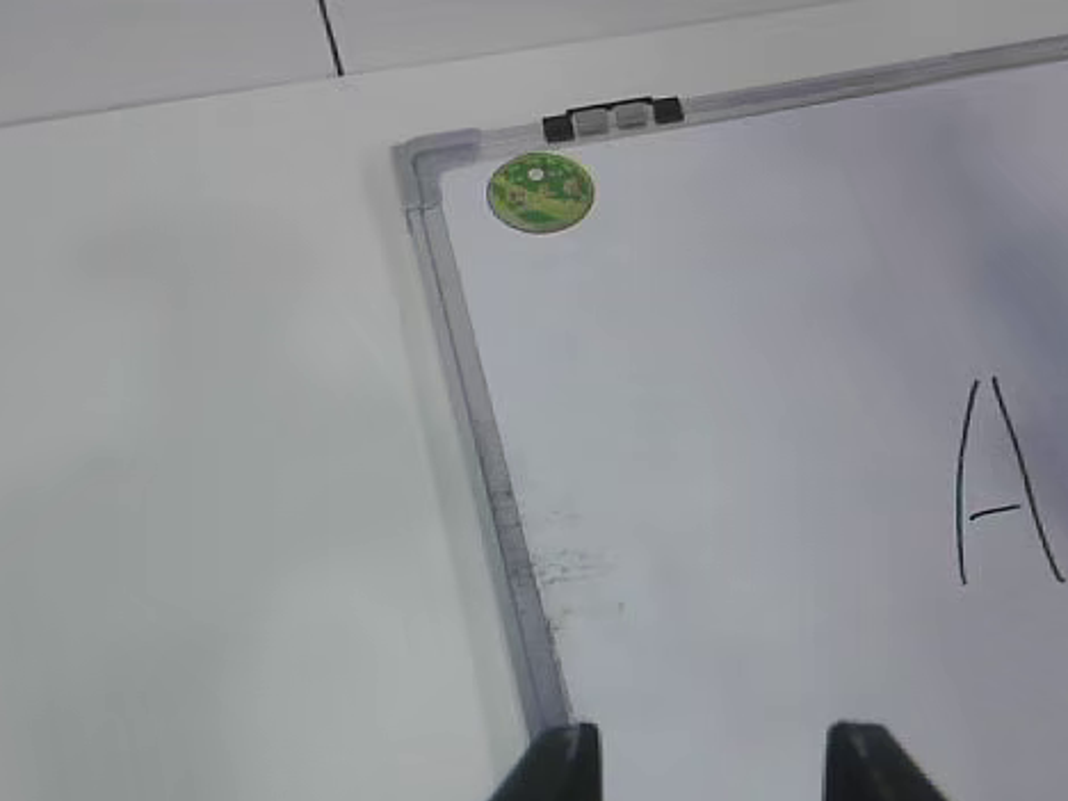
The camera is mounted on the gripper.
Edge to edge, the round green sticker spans 54mm.
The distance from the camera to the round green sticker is 585mm.
